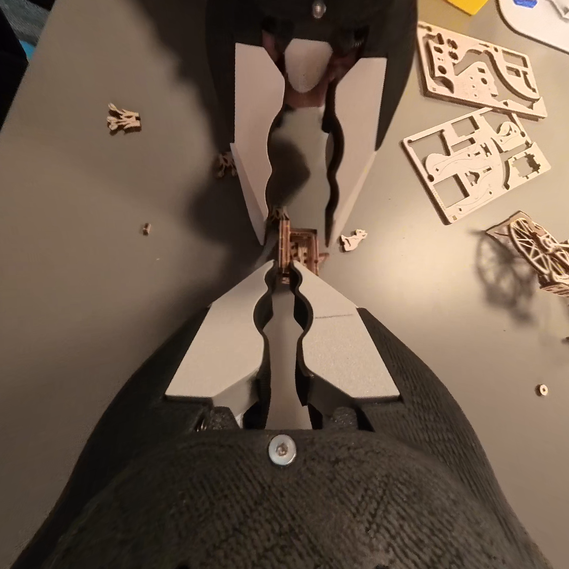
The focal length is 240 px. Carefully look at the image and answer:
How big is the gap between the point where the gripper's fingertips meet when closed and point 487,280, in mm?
201

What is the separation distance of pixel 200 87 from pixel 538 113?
366mm

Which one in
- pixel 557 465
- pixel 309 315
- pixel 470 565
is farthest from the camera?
pixel 557 465

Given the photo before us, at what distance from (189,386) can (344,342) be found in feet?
0.163

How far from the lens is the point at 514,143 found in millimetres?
258

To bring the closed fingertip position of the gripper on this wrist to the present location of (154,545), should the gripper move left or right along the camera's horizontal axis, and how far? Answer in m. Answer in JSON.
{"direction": "left", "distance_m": 0.021}

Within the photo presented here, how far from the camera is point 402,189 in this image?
0.706 ft

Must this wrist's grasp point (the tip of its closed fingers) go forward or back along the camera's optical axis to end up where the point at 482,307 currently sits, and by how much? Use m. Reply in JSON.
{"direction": "forward", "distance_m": 0.062}

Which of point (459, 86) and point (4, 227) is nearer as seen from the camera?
point (4, 227)

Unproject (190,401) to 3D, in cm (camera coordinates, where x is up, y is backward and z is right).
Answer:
(-3.1, -6.4, -2.5)

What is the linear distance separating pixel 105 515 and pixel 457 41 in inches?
17.25

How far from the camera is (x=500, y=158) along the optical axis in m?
0.250

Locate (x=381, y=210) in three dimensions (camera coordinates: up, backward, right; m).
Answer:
(0.064, -0.206, 0.084)

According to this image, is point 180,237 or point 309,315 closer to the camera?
point 309,315

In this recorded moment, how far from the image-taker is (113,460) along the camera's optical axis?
0.171 ft

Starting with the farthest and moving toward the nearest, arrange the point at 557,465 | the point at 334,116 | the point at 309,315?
the point at 557,465, the point at 334,116, the point at 309,315

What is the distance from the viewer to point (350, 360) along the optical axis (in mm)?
74

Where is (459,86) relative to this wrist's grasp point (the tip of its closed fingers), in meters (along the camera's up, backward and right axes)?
(0.193, -0.095, 0.183)

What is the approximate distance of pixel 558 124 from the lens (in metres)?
0.289

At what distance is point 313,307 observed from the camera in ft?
0.315

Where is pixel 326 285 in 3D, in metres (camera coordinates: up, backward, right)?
(-0.001, -0.109, 0.019)

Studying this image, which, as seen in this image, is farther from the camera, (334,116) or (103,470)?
(334,116)

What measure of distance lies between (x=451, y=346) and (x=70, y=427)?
0.269 meters

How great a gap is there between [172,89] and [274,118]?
10.9cm

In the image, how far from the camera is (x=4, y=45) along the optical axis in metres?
0.369

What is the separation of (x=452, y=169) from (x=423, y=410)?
25.4cm

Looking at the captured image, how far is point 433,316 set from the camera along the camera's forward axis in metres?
0.201
